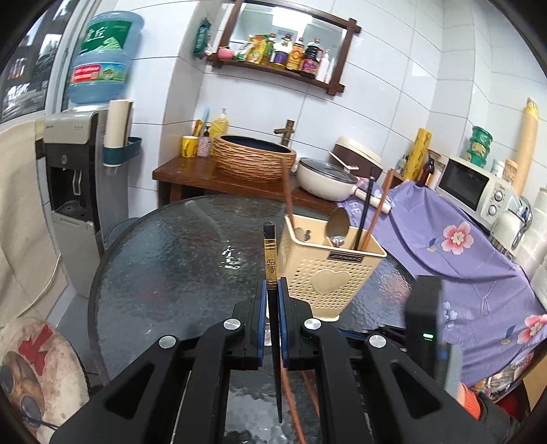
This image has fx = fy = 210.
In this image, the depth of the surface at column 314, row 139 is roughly 113 cm.
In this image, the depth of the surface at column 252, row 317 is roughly 9 cm.
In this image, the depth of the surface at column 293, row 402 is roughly 20 cm.
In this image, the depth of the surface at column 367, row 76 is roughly 92 cm.
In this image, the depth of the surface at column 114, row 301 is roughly 24 cm.
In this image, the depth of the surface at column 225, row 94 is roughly 97 cm.
